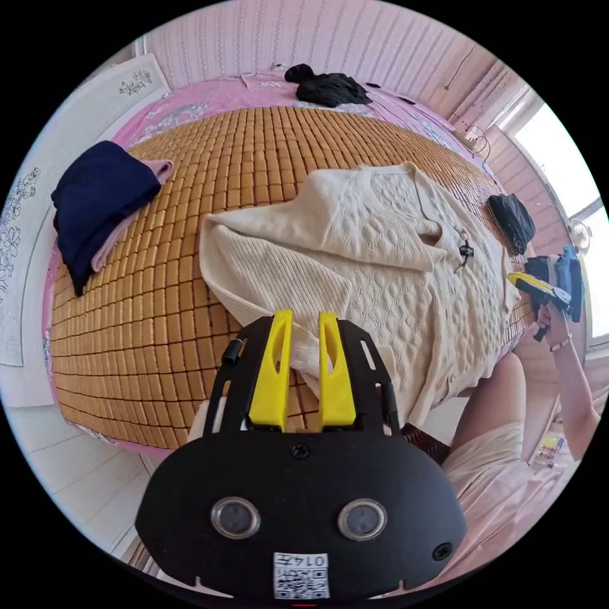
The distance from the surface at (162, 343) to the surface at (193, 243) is 14.9 centimetres.
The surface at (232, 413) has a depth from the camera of 5.9 centimetres.
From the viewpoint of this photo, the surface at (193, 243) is 22.1 centimetres away.
